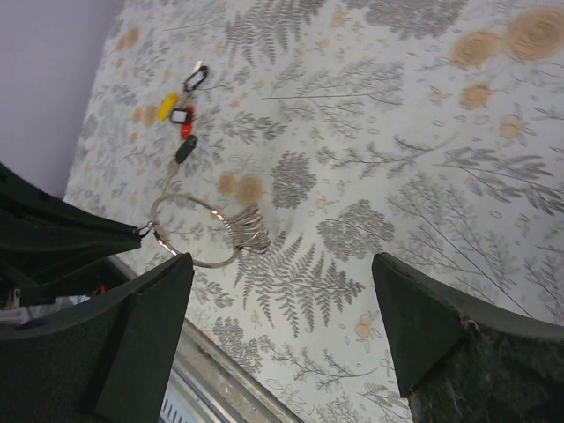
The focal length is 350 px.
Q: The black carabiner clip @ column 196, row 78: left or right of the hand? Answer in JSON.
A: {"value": "left"}
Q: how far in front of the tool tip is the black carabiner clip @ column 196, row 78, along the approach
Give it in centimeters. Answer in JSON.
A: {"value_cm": 36.8}
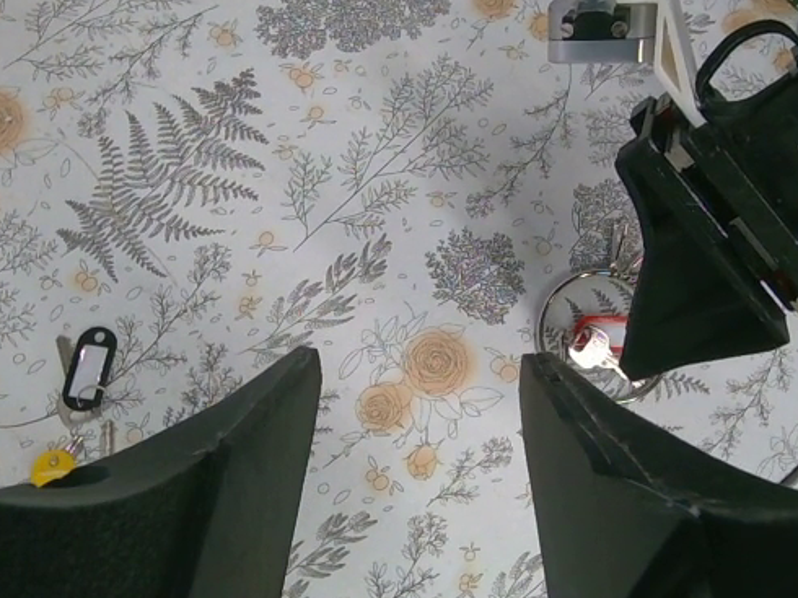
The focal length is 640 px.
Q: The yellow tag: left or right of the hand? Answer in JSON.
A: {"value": "left"}
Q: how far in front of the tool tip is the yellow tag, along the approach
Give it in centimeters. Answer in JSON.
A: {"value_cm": 6.6}
